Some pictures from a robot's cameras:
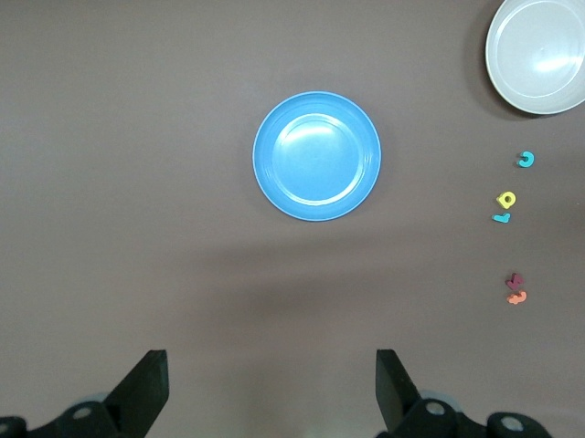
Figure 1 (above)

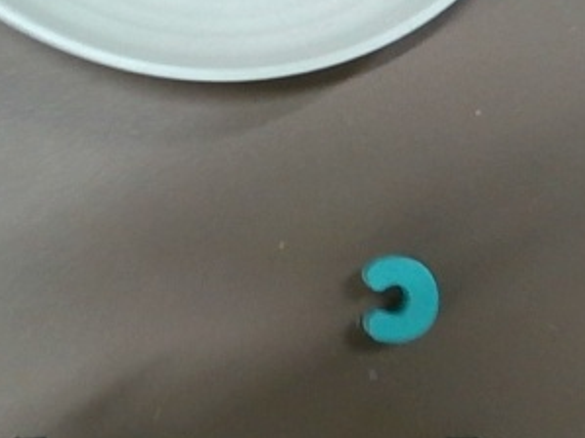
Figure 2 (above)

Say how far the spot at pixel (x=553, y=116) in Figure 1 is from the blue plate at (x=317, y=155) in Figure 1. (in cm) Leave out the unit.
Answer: 39
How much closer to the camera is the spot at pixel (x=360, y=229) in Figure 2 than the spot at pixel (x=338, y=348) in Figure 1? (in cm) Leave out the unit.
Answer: 40
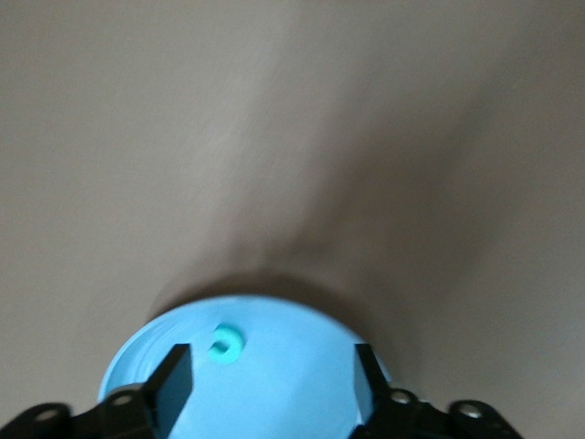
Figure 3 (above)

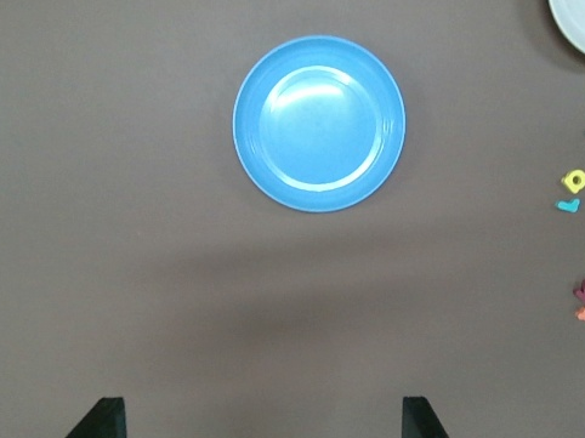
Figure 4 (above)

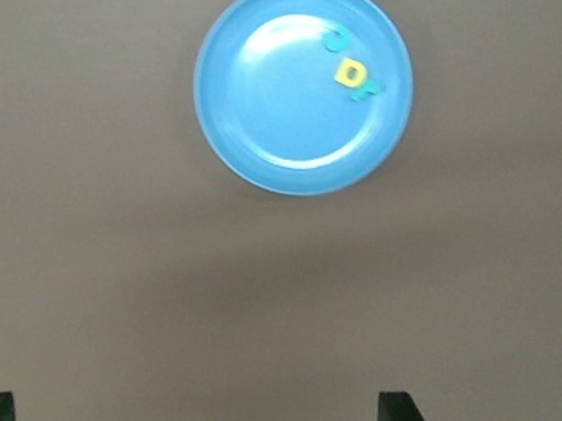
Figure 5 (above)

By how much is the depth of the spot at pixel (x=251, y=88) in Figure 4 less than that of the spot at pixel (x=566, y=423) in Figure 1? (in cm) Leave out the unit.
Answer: 12
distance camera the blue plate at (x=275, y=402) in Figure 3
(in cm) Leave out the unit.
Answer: 25
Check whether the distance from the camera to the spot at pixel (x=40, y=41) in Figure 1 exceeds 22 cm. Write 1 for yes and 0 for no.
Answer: 1
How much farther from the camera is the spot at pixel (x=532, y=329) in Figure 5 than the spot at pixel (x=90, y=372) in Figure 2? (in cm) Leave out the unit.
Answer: 43
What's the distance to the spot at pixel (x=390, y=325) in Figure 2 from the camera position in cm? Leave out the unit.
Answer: 23
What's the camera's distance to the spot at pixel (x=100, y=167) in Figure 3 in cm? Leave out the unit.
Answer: 21
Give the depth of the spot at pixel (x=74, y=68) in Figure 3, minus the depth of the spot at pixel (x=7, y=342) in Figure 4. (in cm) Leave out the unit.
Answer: -40
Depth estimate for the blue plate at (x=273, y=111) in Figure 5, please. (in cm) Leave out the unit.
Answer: 58
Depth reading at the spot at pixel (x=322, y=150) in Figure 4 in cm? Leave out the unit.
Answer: 56
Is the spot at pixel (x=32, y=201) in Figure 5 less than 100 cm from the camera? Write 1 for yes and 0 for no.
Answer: 1
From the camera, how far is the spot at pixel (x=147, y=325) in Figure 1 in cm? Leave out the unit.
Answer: 61
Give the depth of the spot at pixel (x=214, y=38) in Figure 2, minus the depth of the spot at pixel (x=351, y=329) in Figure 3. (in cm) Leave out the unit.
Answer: -3
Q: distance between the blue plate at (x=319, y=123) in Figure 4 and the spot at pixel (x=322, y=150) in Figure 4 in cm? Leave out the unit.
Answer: 3
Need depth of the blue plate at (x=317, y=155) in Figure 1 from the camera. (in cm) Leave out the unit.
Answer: 56
